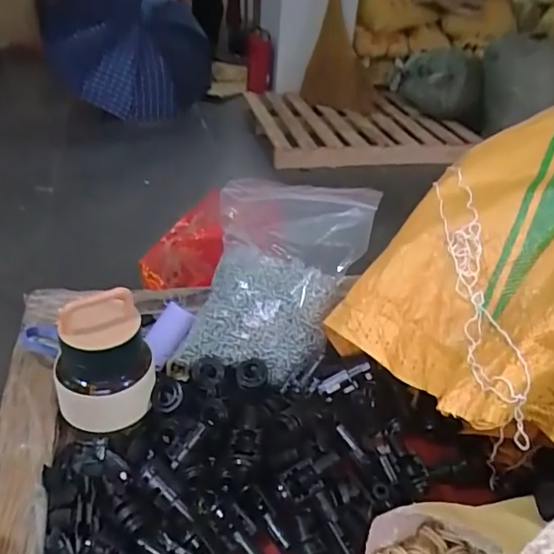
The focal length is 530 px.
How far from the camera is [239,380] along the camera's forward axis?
0.447 m

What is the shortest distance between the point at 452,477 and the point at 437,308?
14.0cm

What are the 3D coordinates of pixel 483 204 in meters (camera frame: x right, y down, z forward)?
(0.175, -0.062, 0.447)

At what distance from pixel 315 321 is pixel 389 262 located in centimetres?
8.5

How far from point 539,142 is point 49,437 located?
490 mm

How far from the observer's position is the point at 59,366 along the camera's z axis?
411 mm

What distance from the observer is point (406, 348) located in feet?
1.473

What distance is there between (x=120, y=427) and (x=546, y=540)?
0.305 m

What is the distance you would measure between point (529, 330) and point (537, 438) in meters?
0.125

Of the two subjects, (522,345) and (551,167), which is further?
(551,167)

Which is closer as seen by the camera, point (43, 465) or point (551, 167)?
point (43, 465)

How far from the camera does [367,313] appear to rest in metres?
0.446

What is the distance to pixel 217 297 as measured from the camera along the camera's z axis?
48.3 cm

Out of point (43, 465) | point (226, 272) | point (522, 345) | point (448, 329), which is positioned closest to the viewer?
point (522, 345)

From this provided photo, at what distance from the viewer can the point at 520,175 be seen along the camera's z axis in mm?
462

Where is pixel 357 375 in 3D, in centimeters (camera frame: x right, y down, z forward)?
(7.2, 8.8, 47.0)

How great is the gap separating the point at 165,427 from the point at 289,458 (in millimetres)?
101

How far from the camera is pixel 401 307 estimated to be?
449 millimetres

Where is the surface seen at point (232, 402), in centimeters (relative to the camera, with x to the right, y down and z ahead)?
(-3.6, 10.1, 42.5)

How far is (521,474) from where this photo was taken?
0.434m

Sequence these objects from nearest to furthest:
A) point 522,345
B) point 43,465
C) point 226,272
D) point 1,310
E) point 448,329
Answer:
point 522,345 < point 43,465 < point 448,329 < point 226,272 < point 1,310

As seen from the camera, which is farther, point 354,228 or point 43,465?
point 354,228

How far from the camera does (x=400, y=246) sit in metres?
0.460
